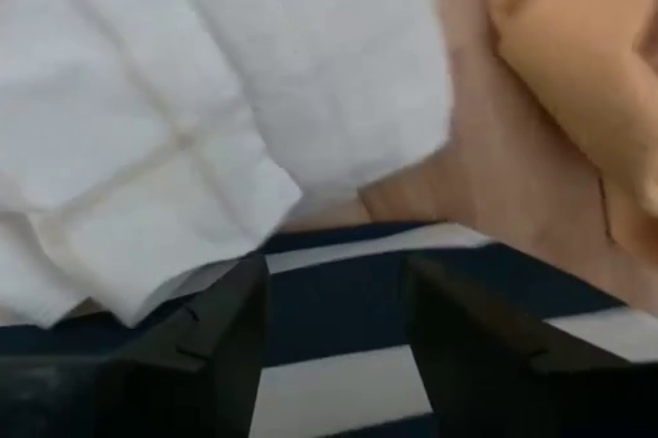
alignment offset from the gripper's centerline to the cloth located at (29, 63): 110 millimeters left, 49 millimeters up
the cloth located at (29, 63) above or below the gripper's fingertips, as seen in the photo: above
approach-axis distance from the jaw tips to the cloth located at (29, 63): 66 millimeters
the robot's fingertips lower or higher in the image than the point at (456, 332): higher
